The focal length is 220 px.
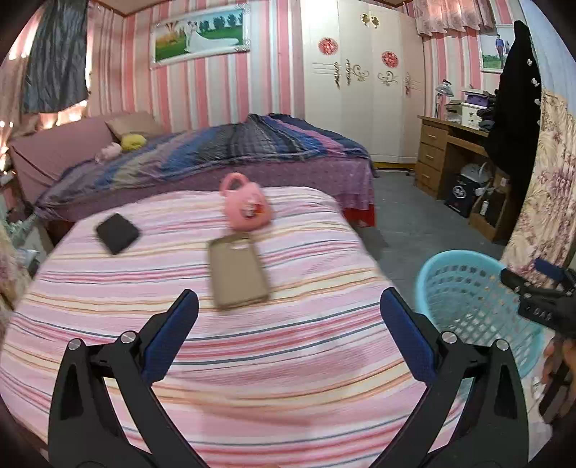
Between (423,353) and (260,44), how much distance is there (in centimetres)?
305.0

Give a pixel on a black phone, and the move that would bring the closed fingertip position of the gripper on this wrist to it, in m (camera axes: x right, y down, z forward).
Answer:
[117,232], offset (-0.357, -0.027, 0.236)

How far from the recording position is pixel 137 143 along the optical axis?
152.5cm

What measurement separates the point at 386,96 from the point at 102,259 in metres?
2.71

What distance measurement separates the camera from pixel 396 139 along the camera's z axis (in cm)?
226.5

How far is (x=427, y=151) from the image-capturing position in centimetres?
171.0

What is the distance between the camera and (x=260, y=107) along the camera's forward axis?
246.3cm

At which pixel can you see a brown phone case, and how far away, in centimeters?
(237, 274), 29.2 centimeters

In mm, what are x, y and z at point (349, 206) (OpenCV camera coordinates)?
(292, -108, 1026)

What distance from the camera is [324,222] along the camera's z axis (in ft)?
1.29

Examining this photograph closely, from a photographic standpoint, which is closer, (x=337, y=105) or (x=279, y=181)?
(x=279, y=181)

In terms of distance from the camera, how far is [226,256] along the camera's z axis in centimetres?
32.6

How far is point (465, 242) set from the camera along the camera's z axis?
1130mm

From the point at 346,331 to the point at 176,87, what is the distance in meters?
3.06

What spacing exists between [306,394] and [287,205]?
1.143ft

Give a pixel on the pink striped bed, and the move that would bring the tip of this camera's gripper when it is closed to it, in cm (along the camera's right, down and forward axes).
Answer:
(252,353), offset (-3.5, 8.8, 6.4)

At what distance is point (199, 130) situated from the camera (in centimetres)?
200.1

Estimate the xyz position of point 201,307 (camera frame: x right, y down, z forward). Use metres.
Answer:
(-0.104, 0.095, 0.244)

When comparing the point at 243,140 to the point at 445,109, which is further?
the point at 445,109

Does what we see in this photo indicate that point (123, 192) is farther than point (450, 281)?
Yes
